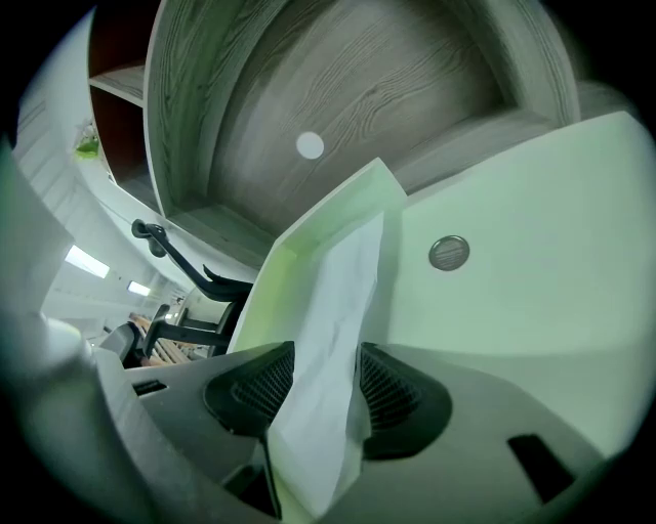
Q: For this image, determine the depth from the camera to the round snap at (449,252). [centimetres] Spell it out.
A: nine centimetres
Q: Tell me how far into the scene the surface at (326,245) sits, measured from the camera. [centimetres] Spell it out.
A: twenty-two centimetres
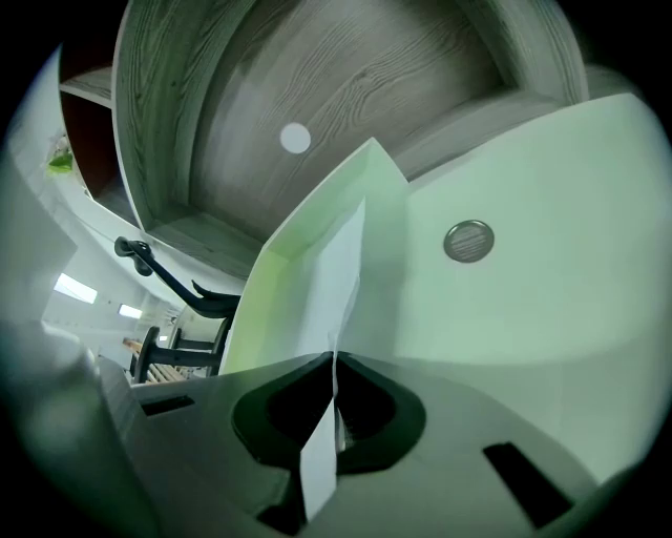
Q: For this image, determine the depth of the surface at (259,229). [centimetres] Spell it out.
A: forty centimetres
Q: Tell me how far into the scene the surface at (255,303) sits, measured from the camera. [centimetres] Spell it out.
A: nineteen centimetres
